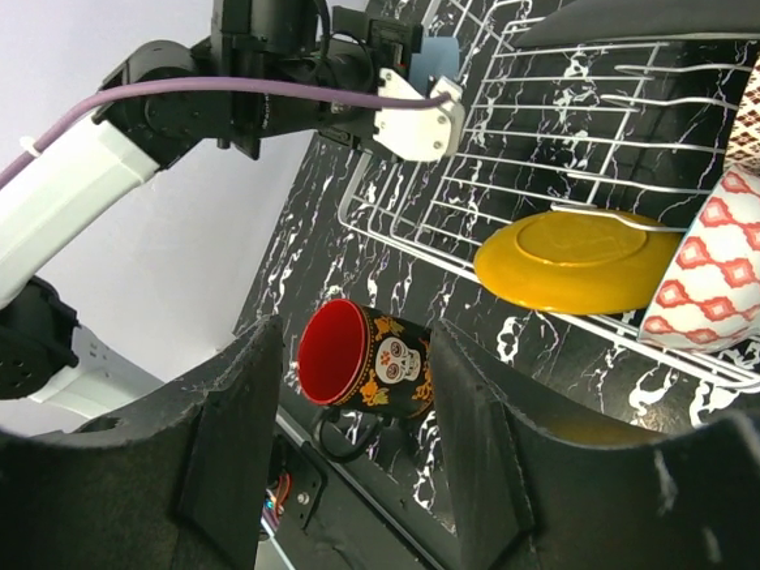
> Looking at a transparency of this image from its reverse side, is the red-and-white patterned bowl @ x=709, y=299 to the right or left?
A) right
B) left
B
> Does the part of the mustard-yellow plate @ x=562, y=262 fall inside the left half of the frame?
A) no
B) yes
A
